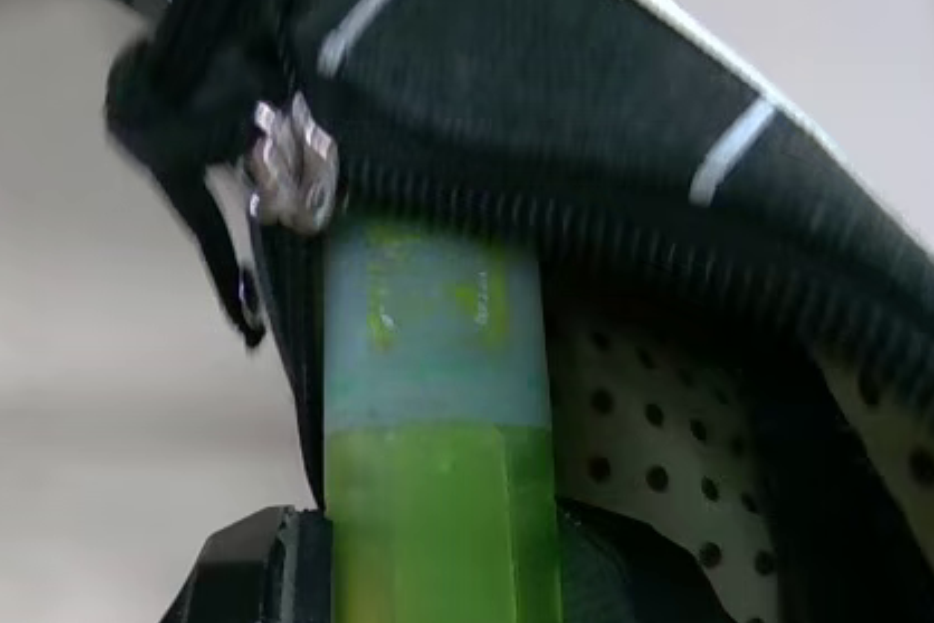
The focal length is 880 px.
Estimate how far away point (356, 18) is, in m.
0.084
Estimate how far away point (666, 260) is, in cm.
7.9
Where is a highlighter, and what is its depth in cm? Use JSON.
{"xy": [439, 552], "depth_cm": 8.7}
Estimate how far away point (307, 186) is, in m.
0.093
